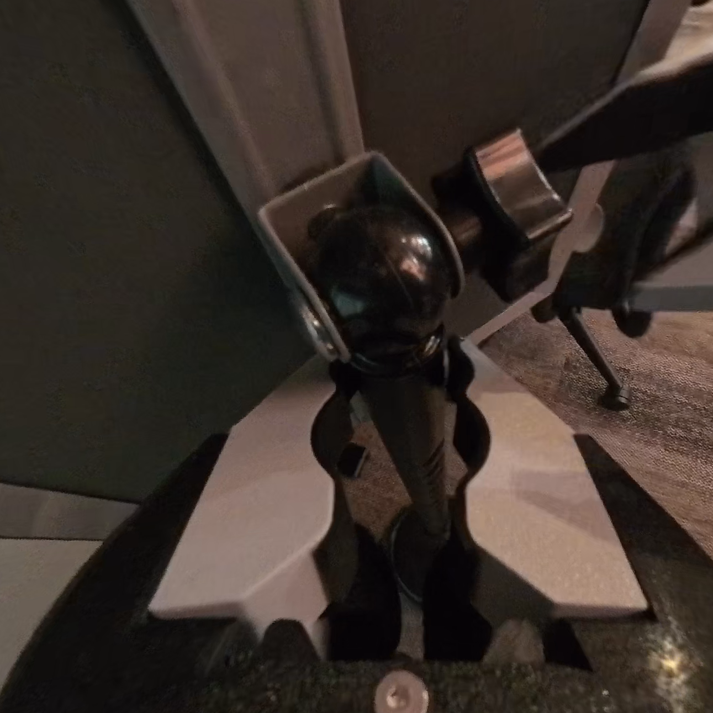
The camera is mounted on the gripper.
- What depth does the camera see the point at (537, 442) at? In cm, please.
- About 8.8 centimeters from the camera.
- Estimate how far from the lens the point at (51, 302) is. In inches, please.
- Roughly 3.7 inches.
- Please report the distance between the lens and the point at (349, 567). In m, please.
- Around 0.079 meters.
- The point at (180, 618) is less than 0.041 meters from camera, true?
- nope
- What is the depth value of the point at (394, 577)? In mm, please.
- The depth is 957 millimeters.
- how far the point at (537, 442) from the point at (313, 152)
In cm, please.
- About 7.2 centimeters, straight-line.
